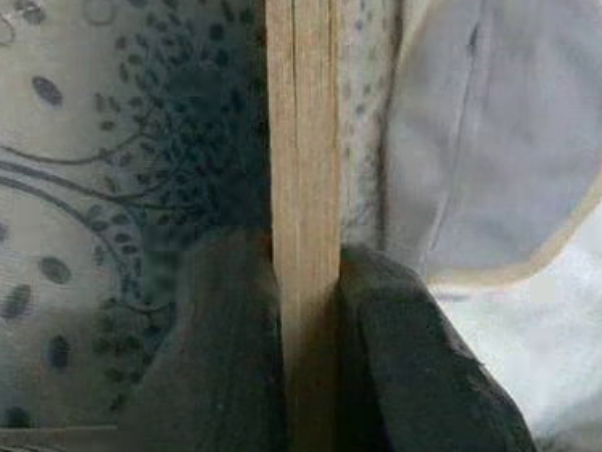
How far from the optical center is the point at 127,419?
0.063 metres

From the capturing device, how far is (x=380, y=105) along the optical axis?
291 millimetres

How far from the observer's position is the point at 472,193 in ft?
1.005

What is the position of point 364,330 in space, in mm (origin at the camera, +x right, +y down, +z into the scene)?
(7, 11, 72)

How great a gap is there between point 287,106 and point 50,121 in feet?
0.218

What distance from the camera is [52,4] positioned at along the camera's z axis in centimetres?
13.0

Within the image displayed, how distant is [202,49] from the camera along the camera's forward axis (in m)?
0.172

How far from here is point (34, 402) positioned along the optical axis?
0.116 meters

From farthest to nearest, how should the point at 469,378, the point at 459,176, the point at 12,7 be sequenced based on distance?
the point at 459,176 → the point at 12,7 → the point at 469,378

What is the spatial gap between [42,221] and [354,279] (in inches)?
2.80

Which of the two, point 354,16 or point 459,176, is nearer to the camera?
point 354,16

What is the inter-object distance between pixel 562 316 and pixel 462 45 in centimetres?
15.2

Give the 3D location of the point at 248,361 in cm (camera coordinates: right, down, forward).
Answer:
(-0.5, 1.4, 6.5)

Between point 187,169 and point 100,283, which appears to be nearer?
point 100,283

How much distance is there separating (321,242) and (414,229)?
22.9cm

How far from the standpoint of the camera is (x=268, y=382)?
2.51 inches

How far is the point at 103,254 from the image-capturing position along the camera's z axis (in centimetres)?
13.6

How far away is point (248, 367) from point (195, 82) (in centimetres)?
11.8

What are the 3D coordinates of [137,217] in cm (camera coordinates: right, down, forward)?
(-3.7, -0.2, 14.5)

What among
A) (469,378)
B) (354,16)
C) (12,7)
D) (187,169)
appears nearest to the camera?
(469,378)

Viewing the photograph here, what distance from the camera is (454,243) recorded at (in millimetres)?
300

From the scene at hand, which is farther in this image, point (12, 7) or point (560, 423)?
point (560, 423)

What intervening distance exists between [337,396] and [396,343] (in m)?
0.017
